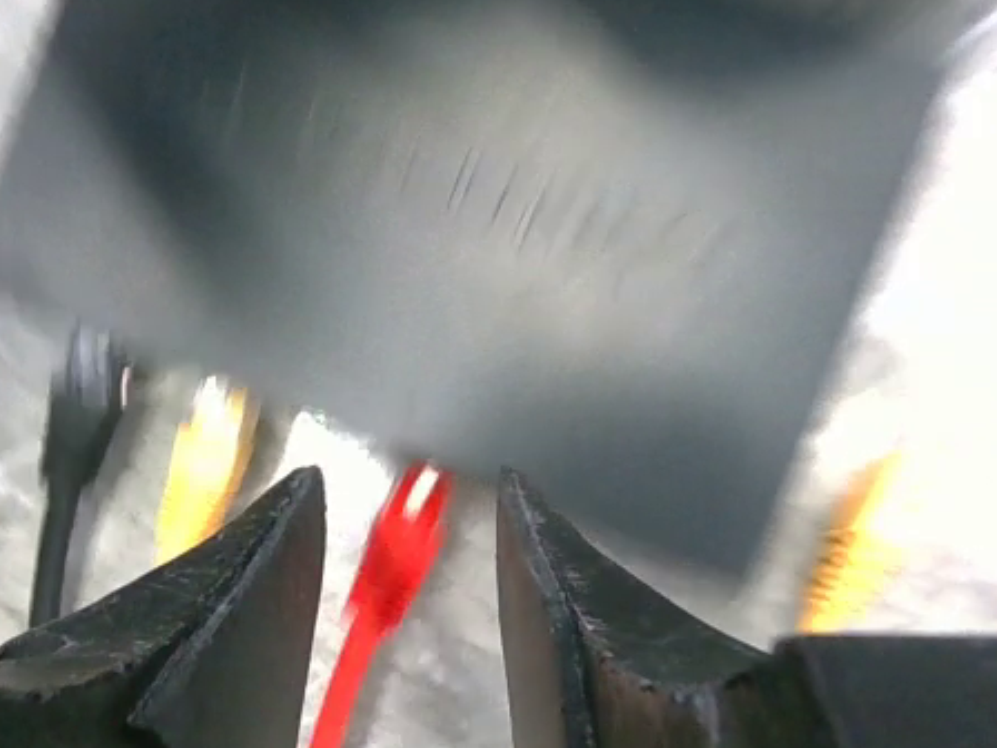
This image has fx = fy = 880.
Query: If this photo were mirrored left-to-right, would the yellow plug located at x=210, y=444 then appear to the right of the red plug located at x=408, y=530?
Result: yes
Query: Suppose the yellow plug located at x=210, y=444 is centered in the frame; which way should the camera turn to center the red plug located at x=408, y=530 instead, left or right?
Result: right
